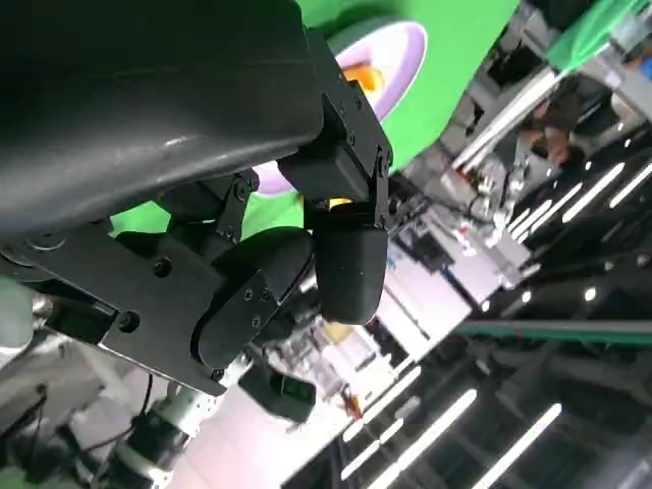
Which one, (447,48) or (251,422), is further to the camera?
(251,422)

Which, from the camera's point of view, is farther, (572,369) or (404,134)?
(572,369)

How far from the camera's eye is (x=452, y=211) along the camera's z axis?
116.00 inches

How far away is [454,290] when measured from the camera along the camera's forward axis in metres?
4.07

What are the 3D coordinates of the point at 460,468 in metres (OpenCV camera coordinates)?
(1.176, 2.027, 3.614)

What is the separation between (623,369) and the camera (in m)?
3.10

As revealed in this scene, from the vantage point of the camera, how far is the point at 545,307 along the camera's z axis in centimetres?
450.7

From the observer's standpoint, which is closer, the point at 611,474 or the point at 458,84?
the point at 458,84

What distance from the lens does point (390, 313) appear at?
13.221ft

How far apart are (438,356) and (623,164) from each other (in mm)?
3072

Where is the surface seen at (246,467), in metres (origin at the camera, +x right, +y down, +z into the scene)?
(-0.707, 1.835, 3.292)

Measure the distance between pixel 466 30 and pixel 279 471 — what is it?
3.60 m

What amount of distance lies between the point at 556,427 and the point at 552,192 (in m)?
2.81

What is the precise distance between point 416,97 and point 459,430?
417.5 centimetres

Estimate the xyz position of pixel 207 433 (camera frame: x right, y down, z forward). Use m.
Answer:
(-1.020, 1.547, 3.275)

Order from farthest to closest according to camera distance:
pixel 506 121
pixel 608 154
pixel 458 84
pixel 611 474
pixel 608 154, pixel 611 474, pixel 506 121, pixel 458 84

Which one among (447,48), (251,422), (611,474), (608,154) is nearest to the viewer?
(447,48)

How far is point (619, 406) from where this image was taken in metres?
2.89

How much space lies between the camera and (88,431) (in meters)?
2.87

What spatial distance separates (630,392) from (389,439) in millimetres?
2285

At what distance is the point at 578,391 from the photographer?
3.27m

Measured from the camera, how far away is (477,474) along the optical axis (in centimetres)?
343.5

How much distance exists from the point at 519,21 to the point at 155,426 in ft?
3.52
